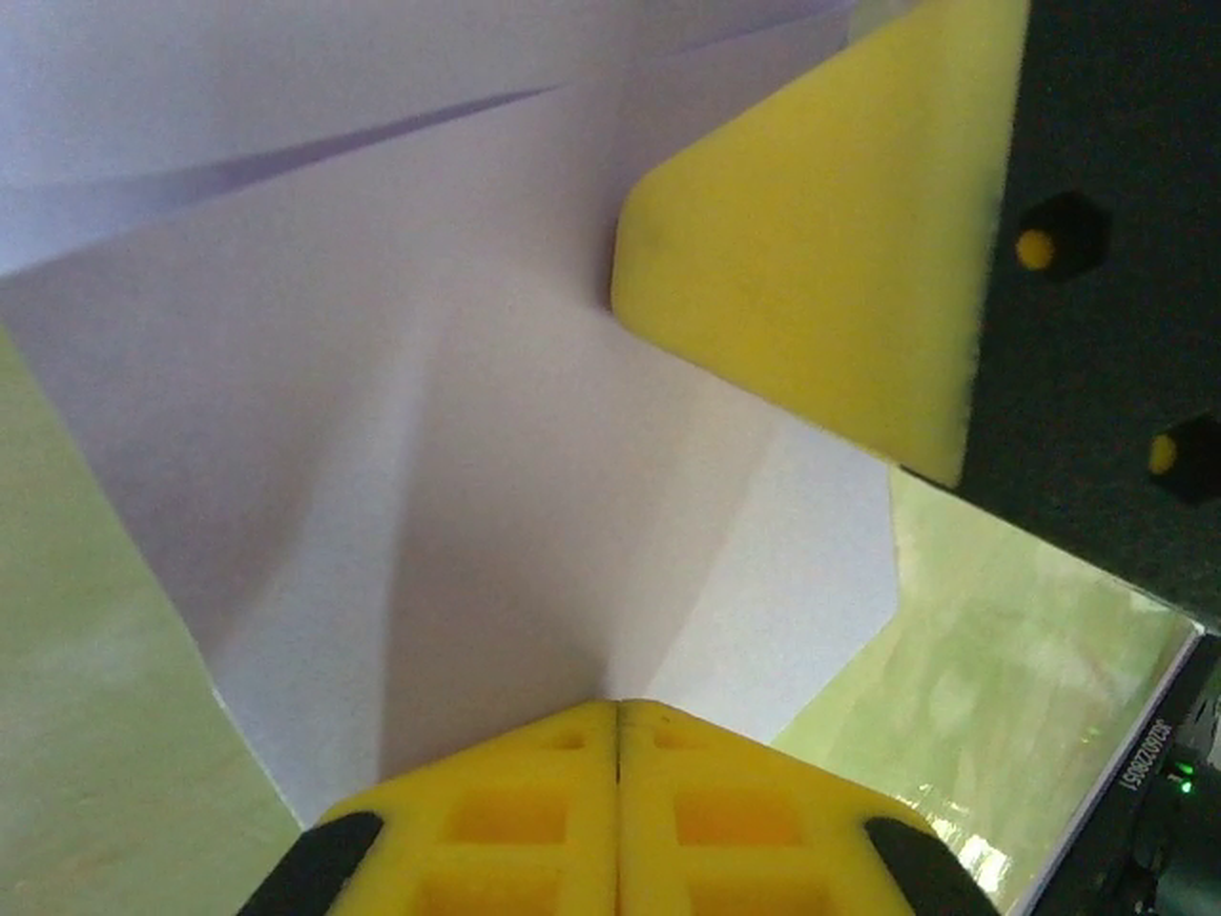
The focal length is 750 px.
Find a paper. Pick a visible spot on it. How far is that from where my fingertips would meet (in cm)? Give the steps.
Where the fingertips would meet: pixel (619, 692), depth ≈ 9.5 cm
Paper: pixel (434, 510), depth ≈ 7.2 cm
Forward = object depth - fingertip depth = 7.2 - 9.5 = -2.3 cm
Right of the fingertips ≈ -1.8 cm
Down from the fingertips ≈ -2.5 cm
Straight-line distance = √(forward² + right² + down²) = √((-2.3)² + (-1.8)² + (-2.5)²) = 3.8 cm
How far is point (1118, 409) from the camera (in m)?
0.049
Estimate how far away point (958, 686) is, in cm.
16.7
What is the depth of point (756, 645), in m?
0.112
